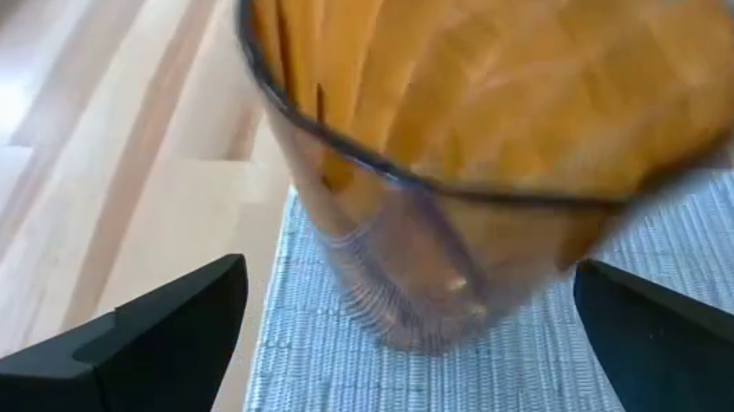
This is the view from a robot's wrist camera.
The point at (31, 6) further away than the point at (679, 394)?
yes
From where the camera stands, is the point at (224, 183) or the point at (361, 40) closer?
the point at (361, 40)
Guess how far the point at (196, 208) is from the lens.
around 197 mm
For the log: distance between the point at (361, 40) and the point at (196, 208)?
around 116 mm
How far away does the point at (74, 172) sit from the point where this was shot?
around 208 mm
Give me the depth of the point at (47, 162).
around 211 mm
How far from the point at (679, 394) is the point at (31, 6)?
around 364 mm
